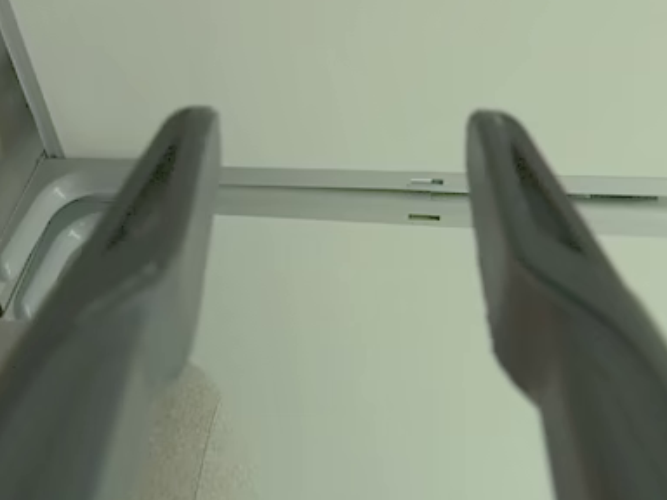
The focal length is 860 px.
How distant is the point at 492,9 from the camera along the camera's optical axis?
2.433ft

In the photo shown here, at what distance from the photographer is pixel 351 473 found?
4.625 ft

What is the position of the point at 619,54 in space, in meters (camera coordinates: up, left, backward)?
(0.178, -0.264, -0.768)

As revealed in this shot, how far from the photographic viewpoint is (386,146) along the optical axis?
883mm

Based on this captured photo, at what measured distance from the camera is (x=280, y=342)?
1.168m

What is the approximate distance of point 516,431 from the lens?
1265 mm

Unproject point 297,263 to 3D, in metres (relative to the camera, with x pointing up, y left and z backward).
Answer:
(-0.014, 0.041, -1.037)

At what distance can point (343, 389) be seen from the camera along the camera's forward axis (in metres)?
1.236

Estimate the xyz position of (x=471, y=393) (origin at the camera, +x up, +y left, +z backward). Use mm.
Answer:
(-190, -188, -1210)

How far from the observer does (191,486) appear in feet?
2.179

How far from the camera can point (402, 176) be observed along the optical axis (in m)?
0.914

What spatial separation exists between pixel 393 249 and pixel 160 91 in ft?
1.081

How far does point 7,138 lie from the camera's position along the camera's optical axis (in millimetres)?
955
